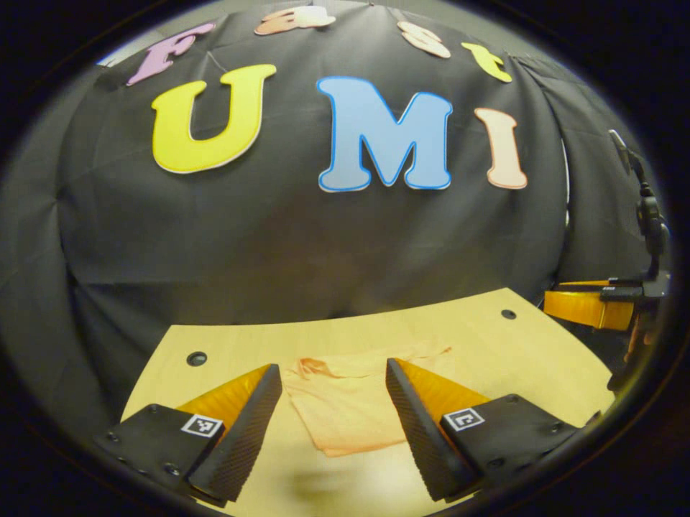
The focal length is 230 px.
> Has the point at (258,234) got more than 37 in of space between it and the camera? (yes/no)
no
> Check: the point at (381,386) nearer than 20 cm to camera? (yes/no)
no
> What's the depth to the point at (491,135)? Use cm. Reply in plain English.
The depth of the point at (491,135) is 52.4 cm.
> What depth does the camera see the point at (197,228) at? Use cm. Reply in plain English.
The z-distance from the camera to the point at (197,228) is 44.7 cm.
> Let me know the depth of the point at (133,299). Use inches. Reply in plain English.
From the lens, the point at (133,299) is about 17.6 in away.
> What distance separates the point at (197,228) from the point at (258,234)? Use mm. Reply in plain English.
distance from the point at (197,228) to the point at (258,234) is roughly 151 mm
